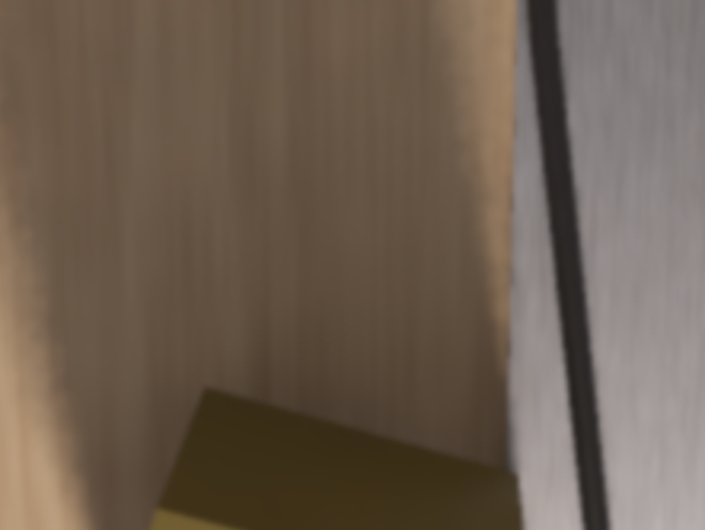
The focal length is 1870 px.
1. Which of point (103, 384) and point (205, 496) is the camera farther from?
Point (103, 384)
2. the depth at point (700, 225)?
11.1 inches
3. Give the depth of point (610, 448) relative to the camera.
11.4 inches
